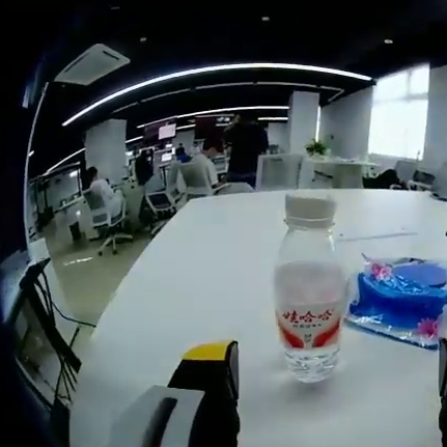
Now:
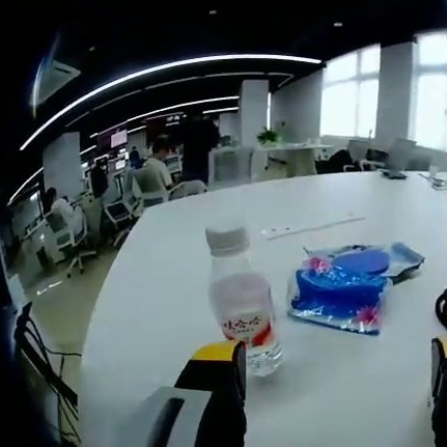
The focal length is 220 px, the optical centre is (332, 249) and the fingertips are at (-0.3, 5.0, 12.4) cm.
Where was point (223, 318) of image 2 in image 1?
[287, 307]
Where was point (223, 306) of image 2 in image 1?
[289, 292]
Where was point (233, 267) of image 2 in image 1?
[310, 247]
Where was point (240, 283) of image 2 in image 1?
[317, 266]
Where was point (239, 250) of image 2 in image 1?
[323, 225]
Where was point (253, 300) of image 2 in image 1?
[329, 289]
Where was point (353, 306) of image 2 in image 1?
[414, 317]
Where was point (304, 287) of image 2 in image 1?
[364, 291]
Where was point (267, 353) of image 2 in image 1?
[322, 356]
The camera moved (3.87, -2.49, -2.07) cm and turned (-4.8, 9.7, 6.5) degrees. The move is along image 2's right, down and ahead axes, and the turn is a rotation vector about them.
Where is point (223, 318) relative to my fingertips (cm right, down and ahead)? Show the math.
In image 1: (287, 307)
Lens distortion: too large to triangulate
Estimated depth ≈ 15.9 cm
Right of the camera ≈ -9.0 cm
Down from the camera ≈ 5.7 cm
Offset = (right, down, depth) - fingertips = (-9.0, 5.7, 15.9) - (-0.3, 5.0, 12.4) = (-8.7, 0.7, 3.5) cm
Between the fingers? no
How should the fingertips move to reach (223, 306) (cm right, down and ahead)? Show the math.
In image 1: (289, 292)
Lens distortion: too large to triangulate
Estimated depth ≈ 15.4 cm
Right of the camera ≈ -8.6 cm
Down from the camera ≈ 4.5 cm
Offset = (right, down, depth) - fingertips = (-8.6, 4.5, 15.4) - (-0.3, 5.0, 12.4) = (-8.3, -0.5, 3.0) cm
Between the fingers? no
